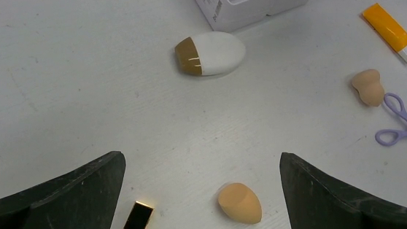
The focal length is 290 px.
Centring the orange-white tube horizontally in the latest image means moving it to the left.
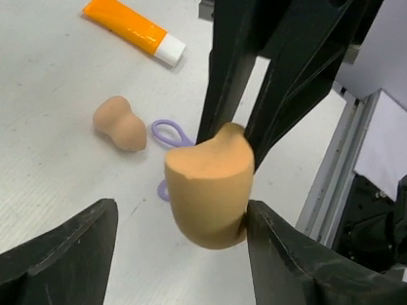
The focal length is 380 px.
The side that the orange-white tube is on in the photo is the left.
